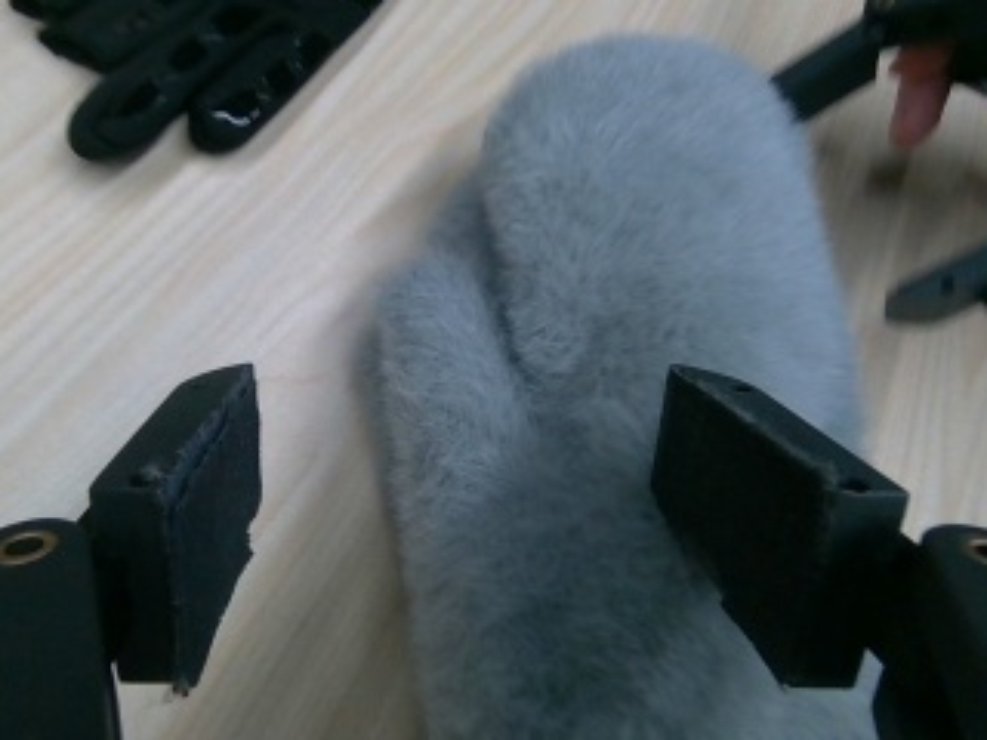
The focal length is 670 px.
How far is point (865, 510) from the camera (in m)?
0.067
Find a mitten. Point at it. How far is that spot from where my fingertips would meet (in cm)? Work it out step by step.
Where the fingertips would meet: pixel (458, 414), depth ≈ 11.4 cm
Mitten: pixel (627, 356), depth ≈ 13.8 cm
Ahead = object depth − fingertip depth = 13.8 − 11.4 = 2.4 cm
Right of the fingertips ≈ 3.7 cm
Down from the fingertips ≈ -1.0 cm
Total distance = √(ahead² + right² + down²) = √(2.4² + 3.7² + (-1.0)²) = 4.5 cm
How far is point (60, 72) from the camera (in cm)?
20.7
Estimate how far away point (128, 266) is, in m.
0.181
